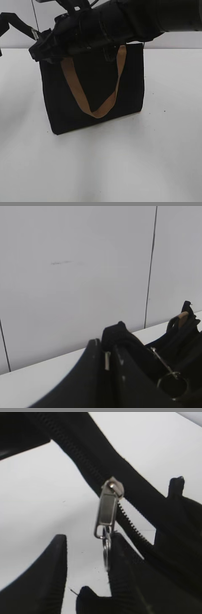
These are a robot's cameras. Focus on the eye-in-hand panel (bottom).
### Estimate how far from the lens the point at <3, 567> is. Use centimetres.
The depth is 32.9 cm.

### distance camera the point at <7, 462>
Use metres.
About 0.460 m from the camera.

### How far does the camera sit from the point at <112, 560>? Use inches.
Its depth is about 4.1 in.

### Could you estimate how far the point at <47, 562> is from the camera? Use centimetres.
Maybe 8.8 cm.

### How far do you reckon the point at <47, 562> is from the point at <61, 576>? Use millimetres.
~16 mm

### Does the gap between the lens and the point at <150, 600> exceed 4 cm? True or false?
true

